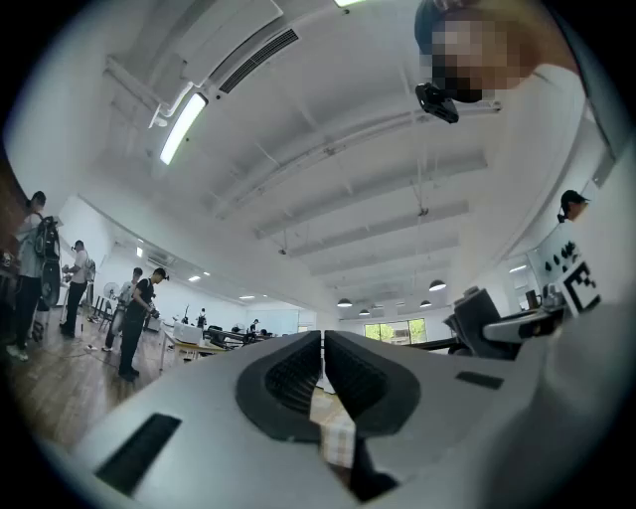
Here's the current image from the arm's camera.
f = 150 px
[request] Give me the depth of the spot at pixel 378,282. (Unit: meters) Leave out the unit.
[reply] 6.22
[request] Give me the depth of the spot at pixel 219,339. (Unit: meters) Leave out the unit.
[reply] 2.80
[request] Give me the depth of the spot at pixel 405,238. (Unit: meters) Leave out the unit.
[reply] 4.00
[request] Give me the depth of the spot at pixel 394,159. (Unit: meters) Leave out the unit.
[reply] 2.13
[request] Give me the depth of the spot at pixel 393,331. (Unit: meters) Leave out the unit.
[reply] 6.29
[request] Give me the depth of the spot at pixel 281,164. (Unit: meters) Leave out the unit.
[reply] 2.13
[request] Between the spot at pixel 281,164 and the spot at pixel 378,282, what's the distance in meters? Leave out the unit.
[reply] 5.82
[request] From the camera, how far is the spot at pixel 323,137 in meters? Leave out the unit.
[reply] 1.77
